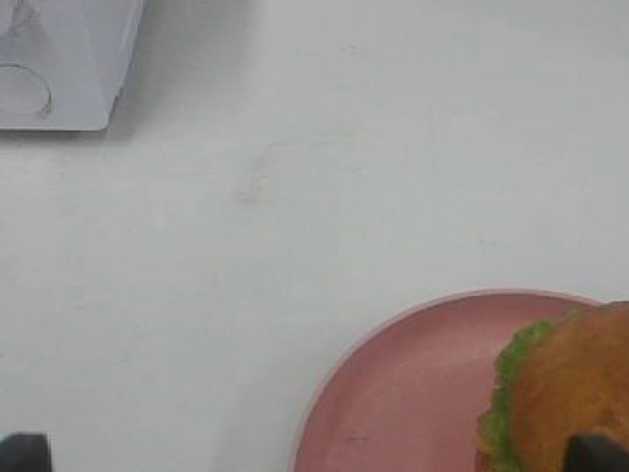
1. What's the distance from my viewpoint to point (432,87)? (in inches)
22.7 inches, roughly.
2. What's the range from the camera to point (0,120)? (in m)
0.515 metres.
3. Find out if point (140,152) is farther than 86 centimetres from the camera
no
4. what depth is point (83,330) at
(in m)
About 0.440 metres.
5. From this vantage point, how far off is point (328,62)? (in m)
I'd estimate 0.593 metres.
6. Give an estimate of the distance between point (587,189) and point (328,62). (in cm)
19.1 centimetres
